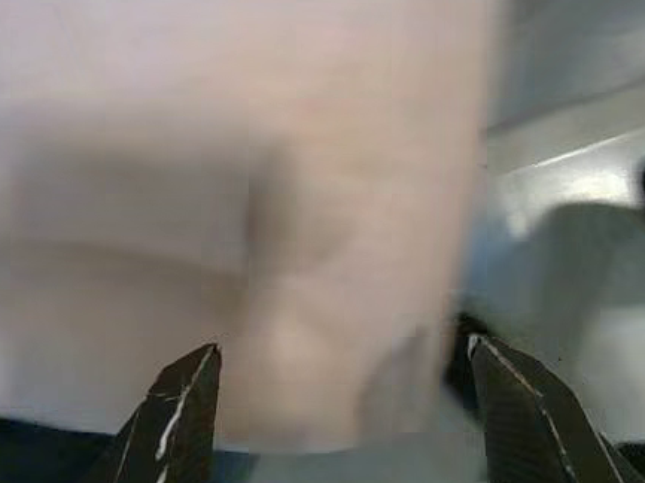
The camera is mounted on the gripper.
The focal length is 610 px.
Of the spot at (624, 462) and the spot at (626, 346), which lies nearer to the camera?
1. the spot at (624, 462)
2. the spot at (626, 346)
1.
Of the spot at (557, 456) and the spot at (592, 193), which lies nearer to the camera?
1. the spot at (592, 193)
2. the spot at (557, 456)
2.
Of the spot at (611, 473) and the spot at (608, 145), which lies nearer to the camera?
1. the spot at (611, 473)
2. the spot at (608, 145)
1.
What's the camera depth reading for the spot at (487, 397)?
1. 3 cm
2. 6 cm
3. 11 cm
3.
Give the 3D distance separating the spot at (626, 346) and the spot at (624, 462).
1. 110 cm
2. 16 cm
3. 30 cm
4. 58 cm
4.
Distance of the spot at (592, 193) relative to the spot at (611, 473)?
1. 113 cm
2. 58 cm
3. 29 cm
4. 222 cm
2.
